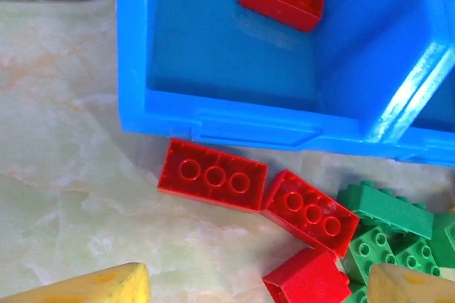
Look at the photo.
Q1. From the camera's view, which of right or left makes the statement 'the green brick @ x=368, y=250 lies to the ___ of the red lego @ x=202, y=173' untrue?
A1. Left

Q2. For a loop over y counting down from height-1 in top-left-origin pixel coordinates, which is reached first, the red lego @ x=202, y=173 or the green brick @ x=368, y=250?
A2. The green brick

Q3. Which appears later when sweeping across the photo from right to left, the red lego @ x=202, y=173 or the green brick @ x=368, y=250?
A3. The red lego

